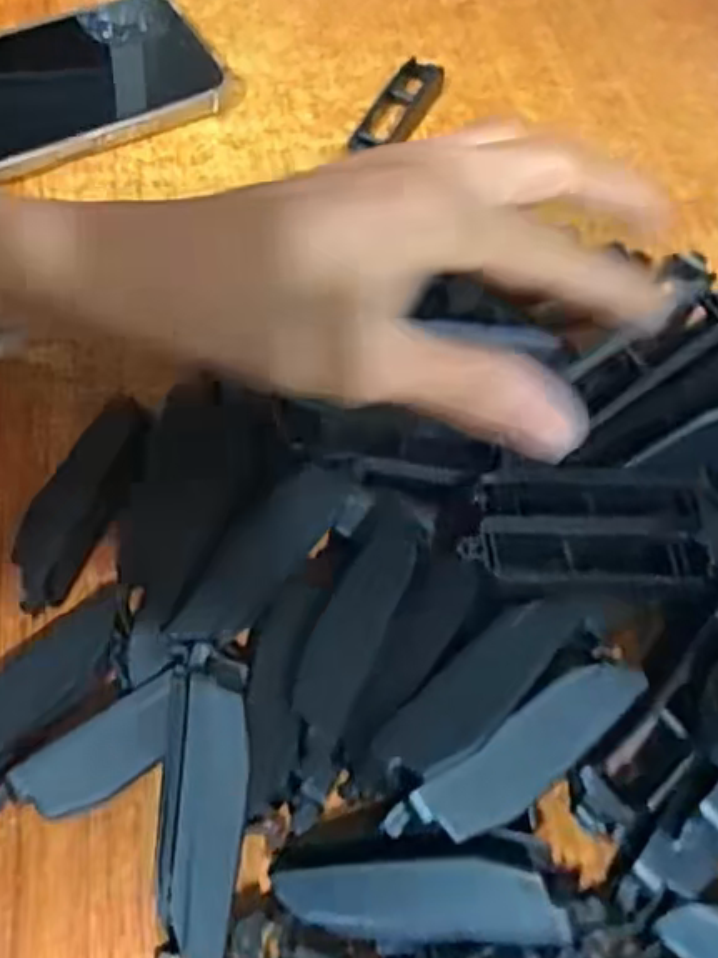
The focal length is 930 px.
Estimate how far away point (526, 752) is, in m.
0.23
